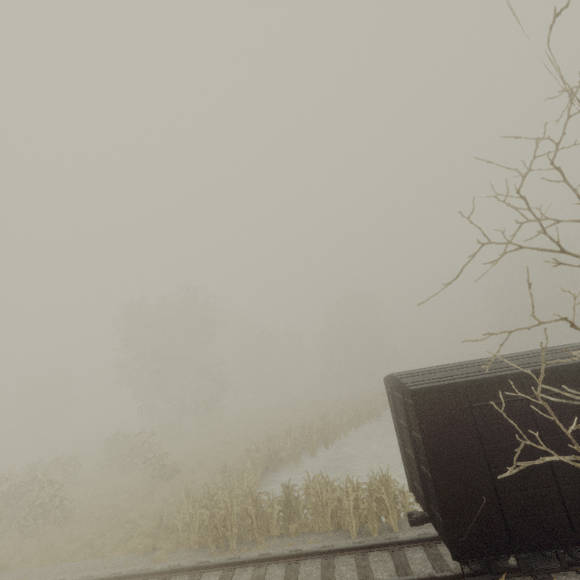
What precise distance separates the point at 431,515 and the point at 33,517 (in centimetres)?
1957

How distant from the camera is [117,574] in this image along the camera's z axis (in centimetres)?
977

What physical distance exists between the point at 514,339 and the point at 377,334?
21.4m

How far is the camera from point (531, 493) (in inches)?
258

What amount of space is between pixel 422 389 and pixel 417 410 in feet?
1.73

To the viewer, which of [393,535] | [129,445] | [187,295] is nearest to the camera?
[393,535]

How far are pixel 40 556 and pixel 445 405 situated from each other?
1741 centimetres

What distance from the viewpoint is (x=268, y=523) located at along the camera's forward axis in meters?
11.1

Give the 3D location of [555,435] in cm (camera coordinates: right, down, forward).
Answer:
(616, 338, 673)

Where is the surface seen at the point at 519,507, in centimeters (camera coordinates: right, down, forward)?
(516, 488, 652)

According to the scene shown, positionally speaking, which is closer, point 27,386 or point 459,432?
point 459,432

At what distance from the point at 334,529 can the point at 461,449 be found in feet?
21.8

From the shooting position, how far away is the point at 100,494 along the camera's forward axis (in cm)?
1845

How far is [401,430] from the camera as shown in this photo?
9.25 m

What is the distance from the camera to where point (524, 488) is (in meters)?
6.58

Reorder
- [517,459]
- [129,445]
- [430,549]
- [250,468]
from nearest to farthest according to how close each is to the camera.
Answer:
[517,459], [430,549], [250,468], [129,445]

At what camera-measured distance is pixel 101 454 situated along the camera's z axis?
30328mm

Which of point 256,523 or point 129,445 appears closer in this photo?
point 256,523

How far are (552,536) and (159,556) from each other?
1194 cm

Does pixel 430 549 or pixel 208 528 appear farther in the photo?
pixel 208 528
